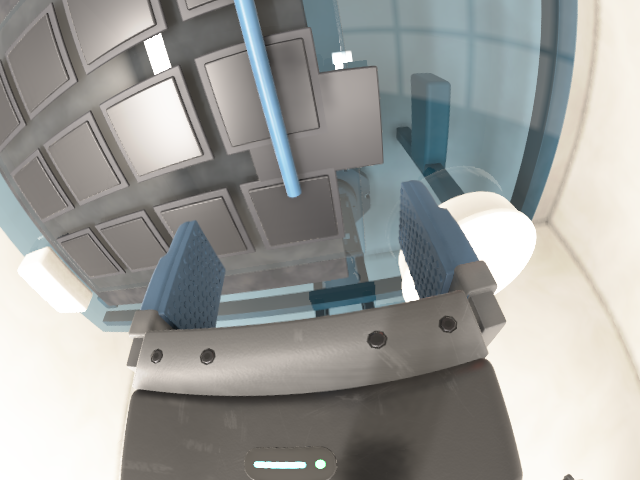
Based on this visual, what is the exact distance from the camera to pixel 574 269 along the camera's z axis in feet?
3.773

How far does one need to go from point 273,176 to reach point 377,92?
0.463ft

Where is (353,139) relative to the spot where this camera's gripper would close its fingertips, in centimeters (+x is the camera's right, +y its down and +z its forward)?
(4.3, -9.9, 13.7)

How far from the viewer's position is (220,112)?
0.233 meters

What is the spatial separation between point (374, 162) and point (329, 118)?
0.072 m

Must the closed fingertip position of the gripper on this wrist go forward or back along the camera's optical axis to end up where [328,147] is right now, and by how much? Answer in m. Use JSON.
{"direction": "forward", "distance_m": 0.142}

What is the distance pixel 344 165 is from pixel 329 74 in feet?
0.331

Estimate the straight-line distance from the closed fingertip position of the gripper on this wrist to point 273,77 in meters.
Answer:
0.168

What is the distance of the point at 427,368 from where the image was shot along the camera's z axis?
5.3cm

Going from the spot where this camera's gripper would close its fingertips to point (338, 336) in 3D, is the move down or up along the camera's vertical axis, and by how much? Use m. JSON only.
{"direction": "down", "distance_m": 0.028}

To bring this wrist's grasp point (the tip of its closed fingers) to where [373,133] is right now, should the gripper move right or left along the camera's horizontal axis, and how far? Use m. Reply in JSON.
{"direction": "right", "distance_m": 0.064}

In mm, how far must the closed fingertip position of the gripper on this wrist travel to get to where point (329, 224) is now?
214

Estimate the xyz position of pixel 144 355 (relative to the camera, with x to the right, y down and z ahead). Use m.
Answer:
(-0.052, 0.034, 0.065)

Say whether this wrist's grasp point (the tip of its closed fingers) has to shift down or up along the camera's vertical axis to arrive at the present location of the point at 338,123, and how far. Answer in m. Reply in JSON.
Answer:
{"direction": "up", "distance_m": 0.111}

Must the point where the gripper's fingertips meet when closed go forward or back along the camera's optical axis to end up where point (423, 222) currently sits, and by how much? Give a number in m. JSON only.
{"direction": "back", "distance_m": 0.036}

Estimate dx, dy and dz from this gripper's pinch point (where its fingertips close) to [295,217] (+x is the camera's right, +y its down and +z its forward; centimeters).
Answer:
(-2.1, -2.3, 20.1)

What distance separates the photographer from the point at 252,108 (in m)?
0.234

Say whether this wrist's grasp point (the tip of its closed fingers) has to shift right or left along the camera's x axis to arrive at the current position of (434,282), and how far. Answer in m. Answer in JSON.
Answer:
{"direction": "right", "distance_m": 0.049}

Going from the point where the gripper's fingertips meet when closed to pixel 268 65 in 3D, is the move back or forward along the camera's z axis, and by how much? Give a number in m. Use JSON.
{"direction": "forward", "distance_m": 0.069}

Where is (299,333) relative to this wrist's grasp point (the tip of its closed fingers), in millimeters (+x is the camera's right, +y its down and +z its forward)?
(4, 28, -66)
